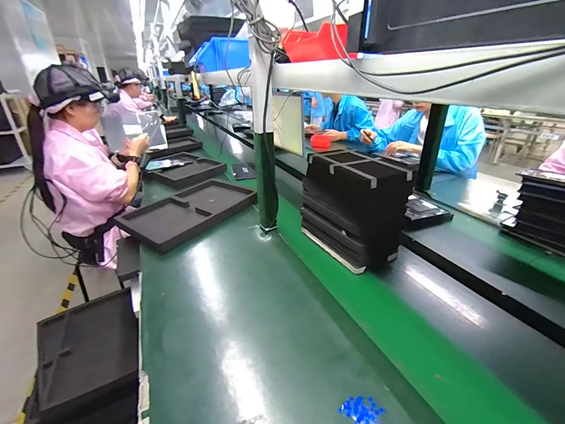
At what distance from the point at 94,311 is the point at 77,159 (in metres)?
0.63

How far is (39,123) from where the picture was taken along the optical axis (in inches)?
40.32

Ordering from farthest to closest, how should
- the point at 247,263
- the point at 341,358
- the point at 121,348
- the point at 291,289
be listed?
the point at 121,348 > the point at 247,263 > the point at 291,289 > the point at 341,358

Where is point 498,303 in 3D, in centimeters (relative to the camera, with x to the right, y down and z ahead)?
(47.8, 20.2, 59.6)

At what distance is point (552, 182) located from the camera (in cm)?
73.1

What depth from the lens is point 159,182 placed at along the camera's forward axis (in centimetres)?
129.8

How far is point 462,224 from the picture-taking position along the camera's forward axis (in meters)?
0.90

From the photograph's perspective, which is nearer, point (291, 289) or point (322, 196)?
point (291, 289)

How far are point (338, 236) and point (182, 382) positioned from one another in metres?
0.45

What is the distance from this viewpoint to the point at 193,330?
1.760ft

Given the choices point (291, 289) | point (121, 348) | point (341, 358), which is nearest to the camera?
point (341, 358)

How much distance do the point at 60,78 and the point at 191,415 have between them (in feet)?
3.69

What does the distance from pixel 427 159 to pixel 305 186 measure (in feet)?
1.92

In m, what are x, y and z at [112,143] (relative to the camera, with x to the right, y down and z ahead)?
(-0.838, -0.338, 1.326)

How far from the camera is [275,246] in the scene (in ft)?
2.50

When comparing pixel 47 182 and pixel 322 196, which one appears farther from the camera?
pixel 47 182

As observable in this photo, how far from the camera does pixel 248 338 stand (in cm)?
52.0

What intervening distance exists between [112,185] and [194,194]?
1.059 feet

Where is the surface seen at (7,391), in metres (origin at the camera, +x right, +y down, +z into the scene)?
(-1.176, 0.767, 1.150)

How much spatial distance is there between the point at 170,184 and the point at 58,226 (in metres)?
0.47

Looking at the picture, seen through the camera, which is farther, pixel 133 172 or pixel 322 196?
pixel 133 172

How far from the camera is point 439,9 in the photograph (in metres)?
0.29

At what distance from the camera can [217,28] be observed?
155.0 cm
